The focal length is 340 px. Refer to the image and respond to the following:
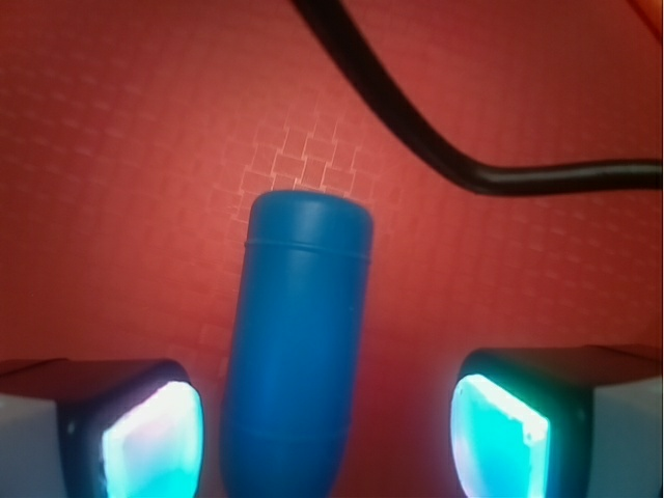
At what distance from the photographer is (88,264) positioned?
0.104 metres

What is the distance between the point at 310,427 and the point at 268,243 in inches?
1.75

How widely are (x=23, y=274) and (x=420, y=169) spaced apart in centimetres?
13.4

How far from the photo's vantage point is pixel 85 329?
101 millimetres

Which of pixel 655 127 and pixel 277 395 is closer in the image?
pixel 277 395

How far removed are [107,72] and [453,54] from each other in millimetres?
123

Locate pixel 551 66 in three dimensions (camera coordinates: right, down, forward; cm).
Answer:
(9.4, -7.4, 12.6)

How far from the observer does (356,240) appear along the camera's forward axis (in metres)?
0.086

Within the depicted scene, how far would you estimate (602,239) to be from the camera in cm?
12.1

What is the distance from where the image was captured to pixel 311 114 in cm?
11.6

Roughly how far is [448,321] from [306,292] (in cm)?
5.8

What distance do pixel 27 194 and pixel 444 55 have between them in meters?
0.152

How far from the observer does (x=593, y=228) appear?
0.399ft

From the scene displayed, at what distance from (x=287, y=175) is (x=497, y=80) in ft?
0.286

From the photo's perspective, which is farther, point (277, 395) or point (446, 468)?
point (446, 468)

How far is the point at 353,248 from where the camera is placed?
0.280 feet

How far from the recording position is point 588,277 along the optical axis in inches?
4.69

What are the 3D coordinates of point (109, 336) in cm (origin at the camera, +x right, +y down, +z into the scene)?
(-6.3, 2.5, 10.2)

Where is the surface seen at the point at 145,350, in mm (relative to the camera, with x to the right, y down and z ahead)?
(-52, 29, 103)

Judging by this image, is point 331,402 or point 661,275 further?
point 661,275

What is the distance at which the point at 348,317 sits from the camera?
0.277 feet
